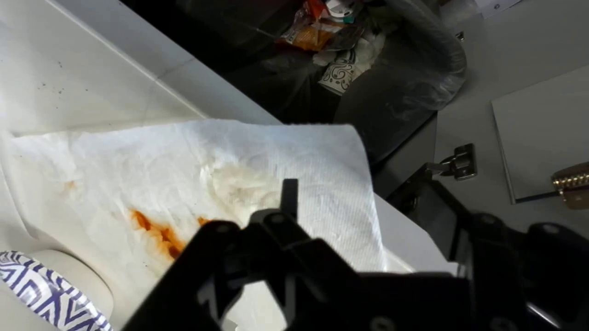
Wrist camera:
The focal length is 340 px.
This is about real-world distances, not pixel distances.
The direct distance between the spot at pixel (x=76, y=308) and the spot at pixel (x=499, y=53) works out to 65.1 centimetres.
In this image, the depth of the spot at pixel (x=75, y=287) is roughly 33.1 centimetres.
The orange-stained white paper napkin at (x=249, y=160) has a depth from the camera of 19.5 centimetres.
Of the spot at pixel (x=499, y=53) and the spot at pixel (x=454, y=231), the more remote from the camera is the spot at pixel (x=499, y=53).
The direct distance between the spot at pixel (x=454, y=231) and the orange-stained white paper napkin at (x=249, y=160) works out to 11.4 centimetres.
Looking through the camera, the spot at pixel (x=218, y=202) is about 22.8 centimetres away.
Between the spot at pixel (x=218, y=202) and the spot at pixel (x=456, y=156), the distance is 24.7 centimetres.
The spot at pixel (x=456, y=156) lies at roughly 34.3 centimetres from the camera.
